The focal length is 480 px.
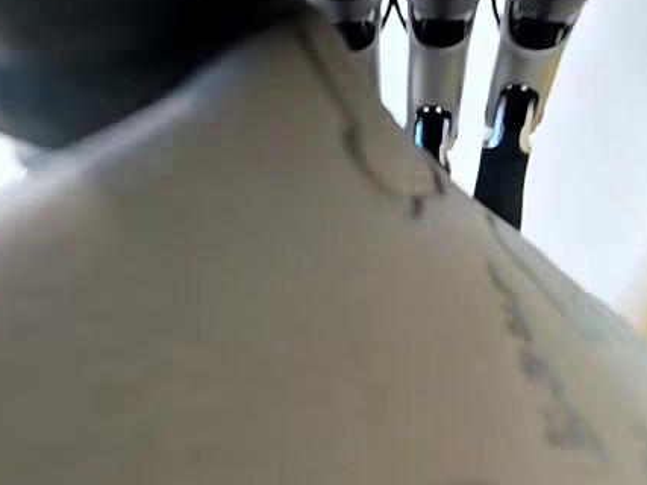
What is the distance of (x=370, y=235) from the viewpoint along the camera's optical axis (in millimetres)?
62

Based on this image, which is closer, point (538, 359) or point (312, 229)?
point (312, 229)

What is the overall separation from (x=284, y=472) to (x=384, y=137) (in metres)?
0.051

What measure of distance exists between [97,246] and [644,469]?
0.333 ft

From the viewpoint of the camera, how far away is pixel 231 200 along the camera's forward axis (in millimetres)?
52

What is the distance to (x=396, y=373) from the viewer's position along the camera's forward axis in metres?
0.056

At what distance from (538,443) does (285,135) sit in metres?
0.059

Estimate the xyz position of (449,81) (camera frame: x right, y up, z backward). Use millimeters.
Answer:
(37, 47, -135)

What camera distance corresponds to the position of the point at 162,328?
1.73 inches

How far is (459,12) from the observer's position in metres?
0.113

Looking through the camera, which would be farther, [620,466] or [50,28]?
[620,466]

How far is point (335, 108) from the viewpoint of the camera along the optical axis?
0.216ft

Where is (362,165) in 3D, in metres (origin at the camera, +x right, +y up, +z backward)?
(0.006, 0.011, -0.068)

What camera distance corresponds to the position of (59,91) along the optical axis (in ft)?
0.159

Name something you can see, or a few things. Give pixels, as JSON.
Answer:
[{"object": "grey slipper", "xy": [261, 387]}]

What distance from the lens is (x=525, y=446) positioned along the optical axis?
0.221 feet

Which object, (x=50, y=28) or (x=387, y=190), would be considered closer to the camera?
(x=50, y=28)
